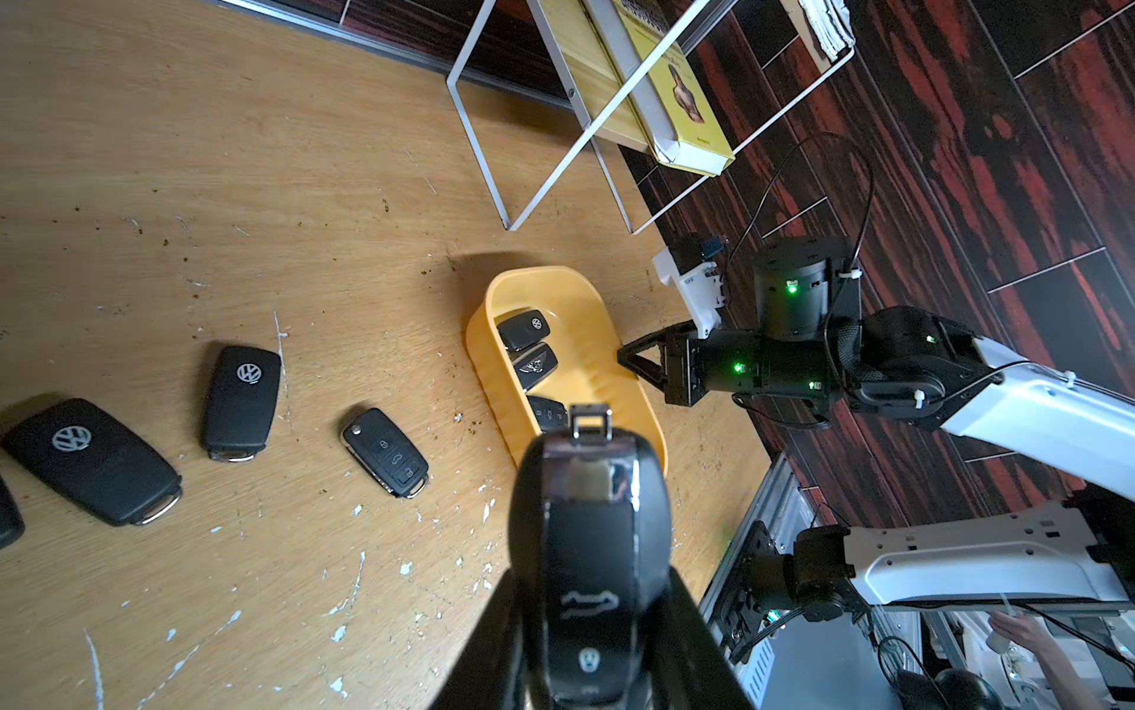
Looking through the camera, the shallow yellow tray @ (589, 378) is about 19 in away.
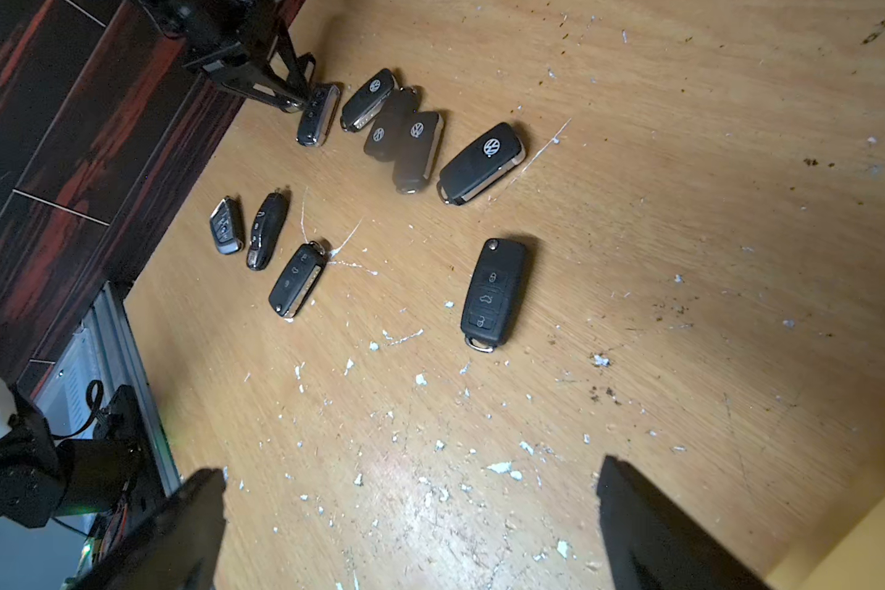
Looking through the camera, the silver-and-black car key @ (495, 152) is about 12 in away.
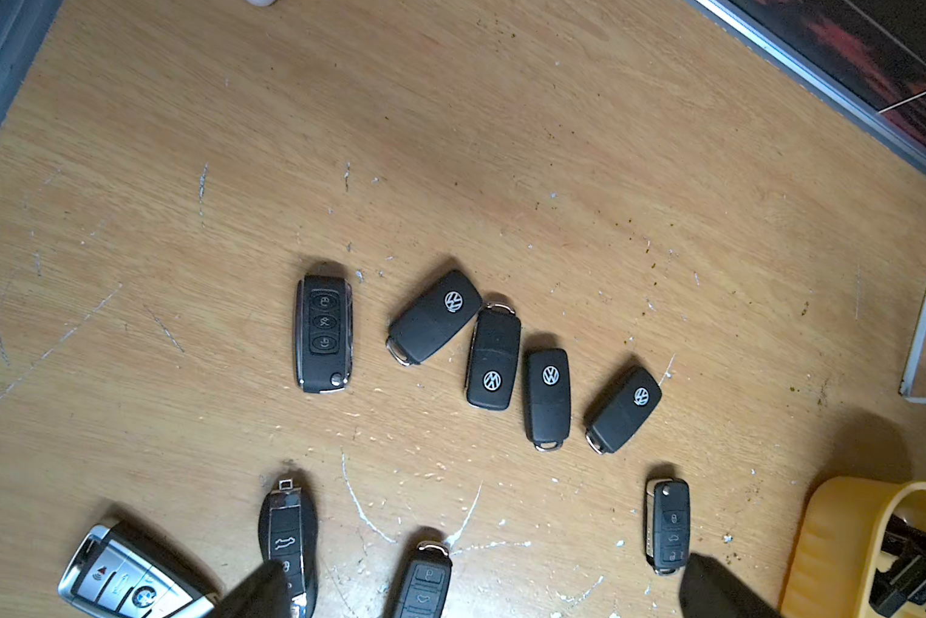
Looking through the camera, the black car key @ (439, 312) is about 11 in away.
